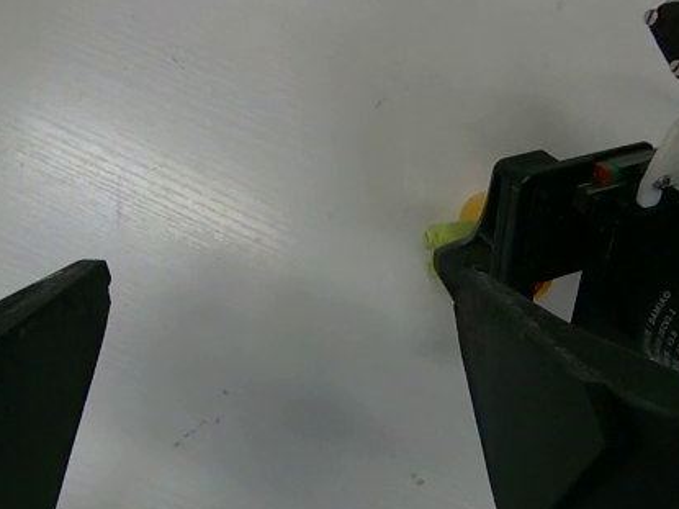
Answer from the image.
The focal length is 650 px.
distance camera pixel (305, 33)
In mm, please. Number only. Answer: 360
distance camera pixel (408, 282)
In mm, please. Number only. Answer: 370
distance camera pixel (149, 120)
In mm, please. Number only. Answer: 344
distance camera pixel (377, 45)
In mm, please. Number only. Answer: 368
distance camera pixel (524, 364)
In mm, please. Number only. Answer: 106
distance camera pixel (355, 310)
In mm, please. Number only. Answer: 364
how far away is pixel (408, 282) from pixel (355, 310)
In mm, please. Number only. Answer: 34
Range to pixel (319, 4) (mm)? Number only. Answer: 362
